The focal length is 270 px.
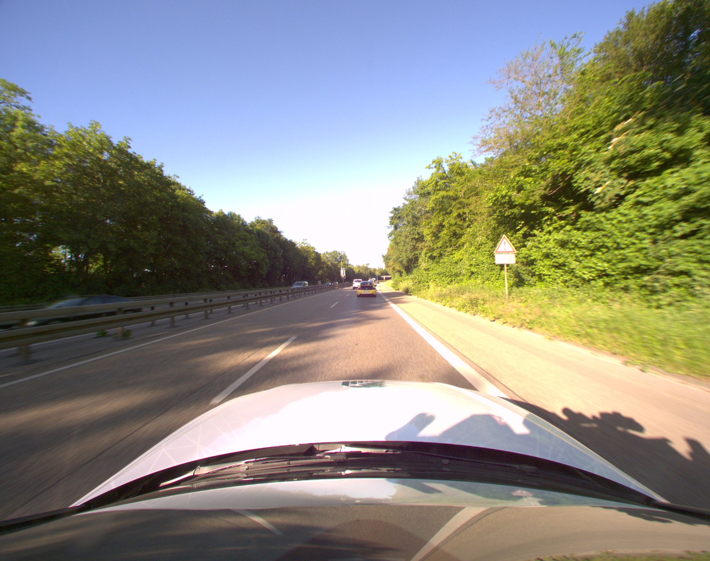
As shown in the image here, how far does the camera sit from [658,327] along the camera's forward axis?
4.73m

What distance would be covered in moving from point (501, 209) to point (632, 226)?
5801 millimetres

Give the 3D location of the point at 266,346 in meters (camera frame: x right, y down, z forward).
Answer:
(-2.18, 1.56, 6.18)

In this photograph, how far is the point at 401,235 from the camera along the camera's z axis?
43994 millimetres

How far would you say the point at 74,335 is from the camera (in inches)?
230

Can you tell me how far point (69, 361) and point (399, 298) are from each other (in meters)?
18.3

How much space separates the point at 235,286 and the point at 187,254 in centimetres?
1528

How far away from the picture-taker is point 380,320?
9908 millimetres

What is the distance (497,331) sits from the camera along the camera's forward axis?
7687mm

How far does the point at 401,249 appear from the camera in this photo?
143 ft

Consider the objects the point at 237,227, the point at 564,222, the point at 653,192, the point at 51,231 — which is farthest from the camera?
the point at 237,227

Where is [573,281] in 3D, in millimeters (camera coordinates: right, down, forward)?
(8224, 104, 10234)

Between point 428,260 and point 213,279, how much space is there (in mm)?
31150

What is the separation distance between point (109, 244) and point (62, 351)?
18.9 meters

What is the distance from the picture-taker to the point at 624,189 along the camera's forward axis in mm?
8425

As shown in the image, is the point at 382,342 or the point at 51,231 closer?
the point at 382,342

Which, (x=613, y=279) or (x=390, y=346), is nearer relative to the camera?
(x=390, y=346)

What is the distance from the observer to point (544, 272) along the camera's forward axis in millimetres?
11903

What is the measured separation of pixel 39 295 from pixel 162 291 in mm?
10764

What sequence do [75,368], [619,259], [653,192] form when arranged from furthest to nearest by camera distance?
1. [619,259]
2. [653,192]
3. [75,368]

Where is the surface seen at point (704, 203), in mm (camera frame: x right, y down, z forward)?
(7953, -1718, 6135)

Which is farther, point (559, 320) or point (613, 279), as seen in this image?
point (613, 279)

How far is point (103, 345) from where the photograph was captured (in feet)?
21.9
